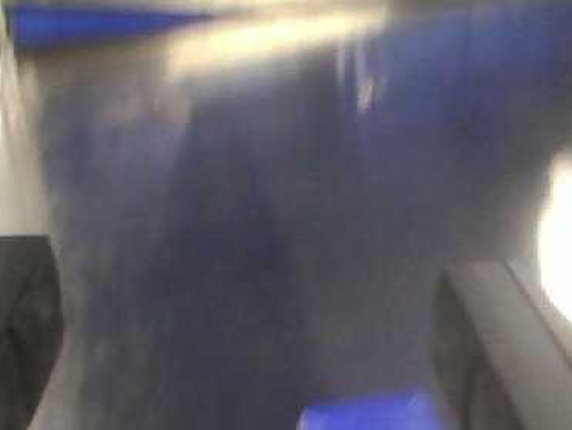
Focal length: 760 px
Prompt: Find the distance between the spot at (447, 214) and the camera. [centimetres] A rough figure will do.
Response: around 46 cm

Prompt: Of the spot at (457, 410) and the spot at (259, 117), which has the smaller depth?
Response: the spot at (457, 410)

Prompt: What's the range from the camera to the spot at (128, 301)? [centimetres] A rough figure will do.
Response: around 39 cm

